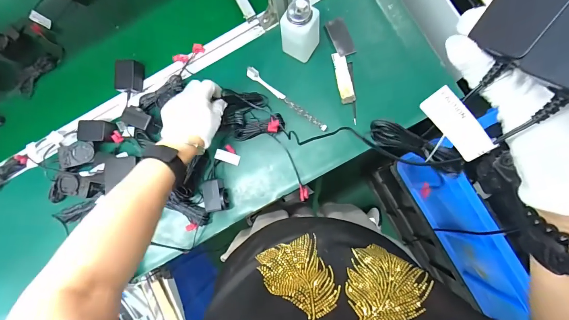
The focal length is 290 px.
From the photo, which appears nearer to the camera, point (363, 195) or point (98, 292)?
point (98, 292)

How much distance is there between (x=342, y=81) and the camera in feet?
1.774

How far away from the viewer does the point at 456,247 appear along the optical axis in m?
0.701

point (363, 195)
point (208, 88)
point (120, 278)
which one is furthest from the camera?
point (363, 195)

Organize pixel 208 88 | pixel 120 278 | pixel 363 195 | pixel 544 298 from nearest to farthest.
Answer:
pixel 544 298
pixel 120 278
pixel 208 88
pixel 363 195

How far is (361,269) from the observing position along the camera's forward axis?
0.262m

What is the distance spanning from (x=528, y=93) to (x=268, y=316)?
0.215m

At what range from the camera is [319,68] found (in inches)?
21.48

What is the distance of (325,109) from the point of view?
543 millimetres

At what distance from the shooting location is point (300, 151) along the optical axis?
21.08 inches

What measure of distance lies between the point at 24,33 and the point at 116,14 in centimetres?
18.9

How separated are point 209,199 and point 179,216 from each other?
0.339 feet

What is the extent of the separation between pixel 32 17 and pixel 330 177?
104.7 cm

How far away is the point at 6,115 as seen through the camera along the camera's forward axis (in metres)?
0.600

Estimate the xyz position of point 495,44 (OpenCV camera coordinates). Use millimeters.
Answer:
(118, -65, 165)

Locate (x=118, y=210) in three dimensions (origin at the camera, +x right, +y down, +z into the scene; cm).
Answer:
(-18.7, 5.8, 33.3)

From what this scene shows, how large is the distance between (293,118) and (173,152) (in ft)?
0.753

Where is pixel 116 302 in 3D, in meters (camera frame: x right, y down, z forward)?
(-0.178, 0.150, 0.310)

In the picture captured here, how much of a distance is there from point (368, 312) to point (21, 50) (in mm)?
788

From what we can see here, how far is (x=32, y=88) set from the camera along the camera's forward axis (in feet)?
1.952

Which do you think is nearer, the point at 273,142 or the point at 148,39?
the point at 273,142

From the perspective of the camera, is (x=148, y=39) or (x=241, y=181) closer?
(x=241, y=181)

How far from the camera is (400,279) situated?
0.792 ft
